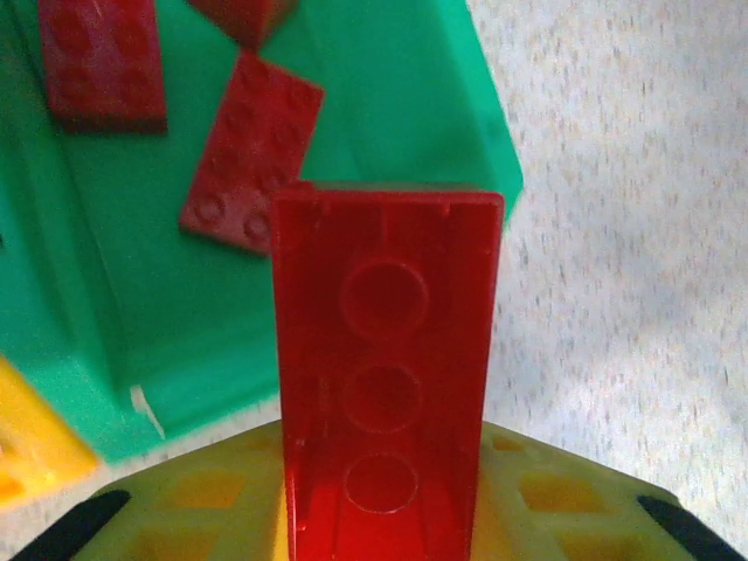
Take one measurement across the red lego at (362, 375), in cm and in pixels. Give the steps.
Physical size ≈ 3.2 cm
Opposite edges: (281, 375), (485, 375)
Size in the image = 485 − 281 = 204 px
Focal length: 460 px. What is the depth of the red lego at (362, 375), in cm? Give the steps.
Distance from the camera = focal length × physical size / size in the image = 460 × 3.2 / 204 = 7.2 cm
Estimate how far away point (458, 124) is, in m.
0.130
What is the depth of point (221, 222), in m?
0.147
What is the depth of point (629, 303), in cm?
23.6
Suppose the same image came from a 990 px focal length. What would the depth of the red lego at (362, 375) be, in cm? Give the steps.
Distance from the camera = focal length × physical size / size in the image = 990 × 3.2 / 204 = 15.5 cm
